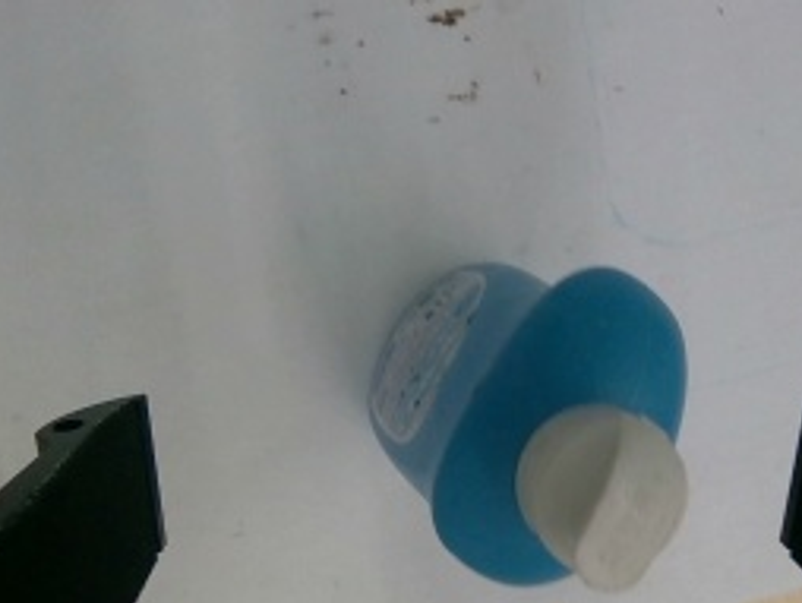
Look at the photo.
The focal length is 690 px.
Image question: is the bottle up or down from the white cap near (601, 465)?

up

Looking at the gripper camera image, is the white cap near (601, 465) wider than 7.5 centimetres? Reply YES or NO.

NO.

